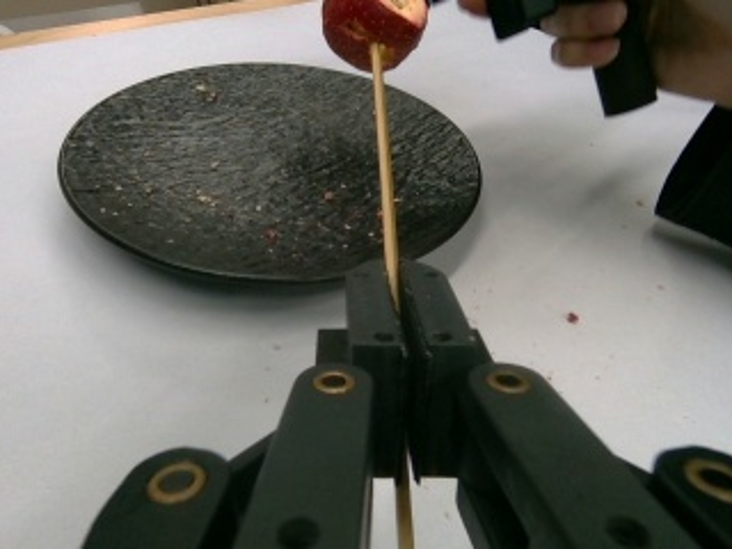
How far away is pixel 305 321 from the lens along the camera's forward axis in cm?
20.0

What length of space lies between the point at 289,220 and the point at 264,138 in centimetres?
7.5

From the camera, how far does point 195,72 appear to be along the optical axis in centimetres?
30.6

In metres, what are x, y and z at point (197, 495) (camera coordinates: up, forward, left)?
(-0.024, 0.054, 0.019)

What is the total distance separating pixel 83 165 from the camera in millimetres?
222

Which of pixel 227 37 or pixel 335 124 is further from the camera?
pixel 227 37

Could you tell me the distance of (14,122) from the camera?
0.280 m

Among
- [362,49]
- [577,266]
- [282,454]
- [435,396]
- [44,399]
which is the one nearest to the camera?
[282,454]

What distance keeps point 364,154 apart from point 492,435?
0.776 feet

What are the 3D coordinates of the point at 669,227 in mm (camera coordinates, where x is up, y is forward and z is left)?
(26, 283, -168)

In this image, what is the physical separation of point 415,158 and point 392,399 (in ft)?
0.713

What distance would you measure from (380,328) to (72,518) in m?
0.117

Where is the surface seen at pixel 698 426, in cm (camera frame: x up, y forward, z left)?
(-5.6, 18.7, -12.2)

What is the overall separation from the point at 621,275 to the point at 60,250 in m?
0.261

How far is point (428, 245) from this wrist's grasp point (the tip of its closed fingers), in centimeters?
10.1

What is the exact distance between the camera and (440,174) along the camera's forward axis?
0.869 feet

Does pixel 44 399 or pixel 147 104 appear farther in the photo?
pixel 147 104

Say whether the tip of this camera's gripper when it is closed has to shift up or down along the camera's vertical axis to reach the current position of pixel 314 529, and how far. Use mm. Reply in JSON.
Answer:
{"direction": "down", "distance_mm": 17}

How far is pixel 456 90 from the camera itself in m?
0.391

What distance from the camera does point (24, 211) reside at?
226mm

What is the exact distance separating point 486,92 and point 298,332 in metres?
0.286

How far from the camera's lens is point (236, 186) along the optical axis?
244mm

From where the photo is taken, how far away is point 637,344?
214 mm

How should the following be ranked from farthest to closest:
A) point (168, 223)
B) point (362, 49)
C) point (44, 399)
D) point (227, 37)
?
point (227, 37) → point (168, 223) → point (362, 49) → point (44, 399)

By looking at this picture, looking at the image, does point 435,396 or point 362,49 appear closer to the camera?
point 435,396

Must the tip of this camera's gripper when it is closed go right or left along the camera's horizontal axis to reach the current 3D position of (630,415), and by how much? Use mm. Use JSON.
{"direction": "right", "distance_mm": 93}

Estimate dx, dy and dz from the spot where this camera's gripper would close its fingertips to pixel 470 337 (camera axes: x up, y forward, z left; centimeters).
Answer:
(-0.2, -3.4, -1.3)
